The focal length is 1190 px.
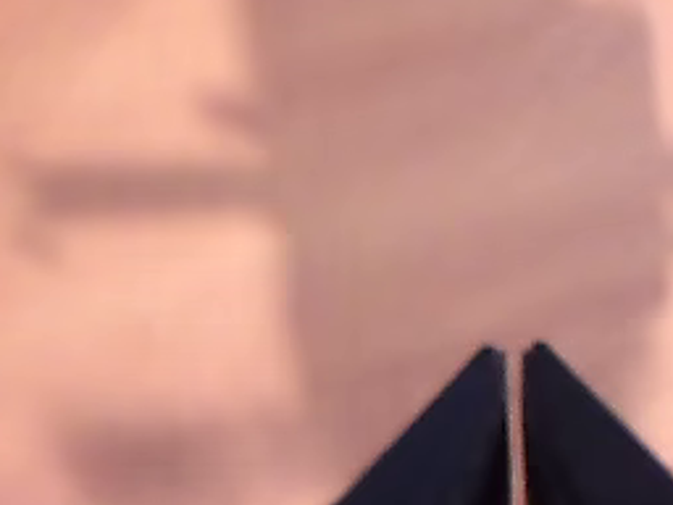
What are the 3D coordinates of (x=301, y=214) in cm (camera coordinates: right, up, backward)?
(-0.8, 0.9, -26.6)

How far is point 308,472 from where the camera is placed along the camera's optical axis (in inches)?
10.40

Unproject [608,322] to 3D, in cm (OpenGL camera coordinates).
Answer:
(5.9, -1.6, -25.7)

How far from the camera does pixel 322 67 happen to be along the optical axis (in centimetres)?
26.6

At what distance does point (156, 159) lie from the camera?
0.270 metres

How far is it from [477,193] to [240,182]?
5.3cm

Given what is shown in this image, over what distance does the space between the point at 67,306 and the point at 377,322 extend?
0.222 ft

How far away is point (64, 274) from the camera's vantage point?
0.893ft

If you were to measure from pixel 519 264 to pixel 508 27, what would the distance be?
0.053 meters

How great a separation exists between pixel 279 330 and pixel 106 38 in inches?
3.01

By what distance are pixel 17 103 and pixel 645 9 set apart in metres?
0.142

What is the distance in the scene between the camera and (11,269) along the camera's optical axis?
0.274 m

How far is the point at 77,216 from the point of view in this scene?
10.71 inches

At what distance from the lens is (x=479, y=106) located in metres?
0.262

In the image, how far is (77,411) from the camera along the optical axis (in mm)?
271

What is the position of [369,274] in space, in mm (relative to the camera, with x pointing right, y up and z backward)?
(7, -5, -264)

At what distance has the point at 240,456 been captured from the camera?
266 millimetres

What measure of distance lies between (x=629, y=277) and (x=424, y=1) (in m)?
0.077
